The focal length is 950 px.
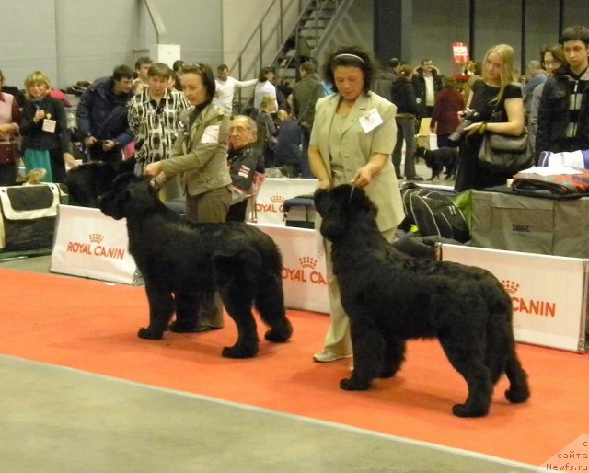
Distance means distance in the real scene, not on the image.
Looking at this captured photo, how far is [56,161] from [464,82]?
7.32 metres

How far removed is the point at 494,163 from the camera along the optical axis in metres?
5.73

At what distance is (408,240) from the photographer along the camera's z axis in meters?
5.37

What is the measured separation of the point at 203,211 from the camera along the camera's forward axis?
507 centimetres

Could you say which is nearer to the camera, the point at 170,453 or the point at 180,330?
the point at 170,453

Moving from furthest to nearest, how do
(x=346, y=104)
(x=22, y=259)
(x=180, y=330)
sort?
(x=22, y=259) → (x=180, y=330) → (x=346, y=104)

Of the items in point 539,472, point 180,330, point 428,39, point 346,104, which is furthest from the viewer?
point 428,39

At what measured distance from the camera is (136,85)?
26.6 feet

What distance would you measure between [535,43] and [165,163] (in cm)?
1964

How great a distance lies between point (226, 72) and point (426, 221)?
29.9ft

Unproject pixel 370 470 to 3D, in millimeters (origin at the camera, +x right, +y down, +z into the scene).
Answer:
(253, 780, 3146)

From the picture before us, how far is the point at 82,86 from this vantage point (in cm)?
1395

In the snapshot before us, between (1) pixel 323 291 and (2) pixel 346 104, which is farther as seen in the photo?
(1) pixel 323 291

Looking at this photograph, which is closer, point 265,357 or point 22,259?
point 265,357

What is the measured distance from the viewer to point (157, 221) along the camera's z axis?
488 cm

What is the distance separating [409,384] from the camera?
13.9 feet

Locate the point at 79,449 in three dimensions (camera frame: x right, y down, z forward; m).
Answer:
(-0.77, 0.76, 3.39)

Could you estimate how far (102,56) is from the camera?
14758mm

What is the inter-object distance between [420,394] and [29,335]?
224 cm

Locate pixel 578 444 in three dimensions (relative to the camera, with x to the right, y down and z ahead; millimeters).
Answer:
(1020, 749, 3396)

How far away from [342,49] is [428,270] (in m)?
1.14

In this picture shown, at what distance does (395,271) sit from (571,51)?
2.02 meters

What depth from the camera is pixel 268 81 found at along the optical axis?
46.4ft
